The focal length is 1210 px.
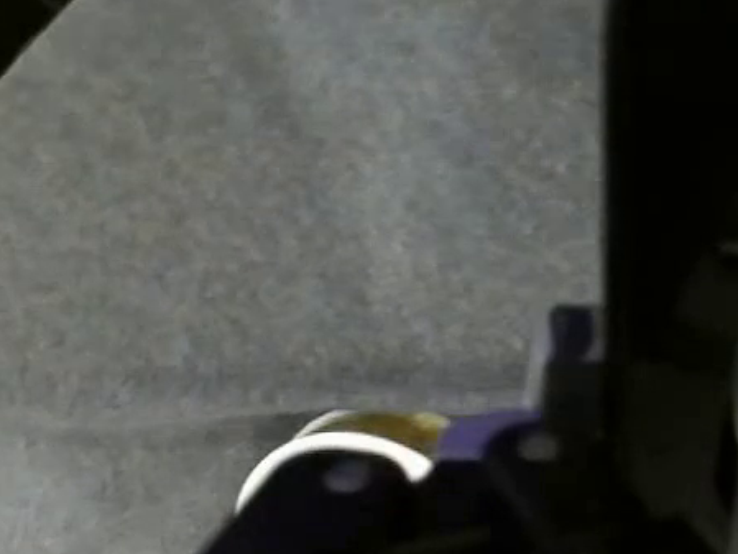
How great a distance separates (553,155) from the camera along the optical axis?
0.33 m

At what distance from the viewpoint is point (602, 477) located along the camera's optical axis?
116 mm

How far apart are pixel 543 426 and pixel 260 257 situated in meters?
0.27

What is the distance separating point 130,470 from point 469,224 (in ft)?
0.53

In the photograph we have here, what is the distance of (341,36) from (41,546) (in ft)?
0.75

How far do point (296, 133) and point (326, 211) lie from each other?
2.4cm

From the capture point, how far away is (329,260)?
375 mm

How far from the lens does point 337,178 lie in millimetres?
365

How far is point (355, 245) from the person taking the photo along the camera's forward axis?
0.37 metres

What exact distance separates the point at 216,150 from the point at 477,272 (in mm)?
90

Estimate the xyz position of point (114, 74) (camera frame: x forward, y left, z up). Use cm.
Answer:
(39.1, 7.6, 6.2)

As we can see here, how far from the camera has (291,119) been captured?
366mm

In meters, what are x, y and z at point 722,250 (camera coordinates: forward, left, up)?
(0.137, -0.041, 0.003)

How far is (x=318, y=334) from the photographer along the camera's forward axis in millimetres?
384

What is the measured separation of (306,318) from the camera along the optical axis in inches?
15.13

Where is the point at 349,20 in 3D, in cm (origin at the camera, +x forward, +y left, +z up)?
(34.8, 0.5, 7.3)

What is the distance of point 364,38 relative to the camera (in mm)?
347
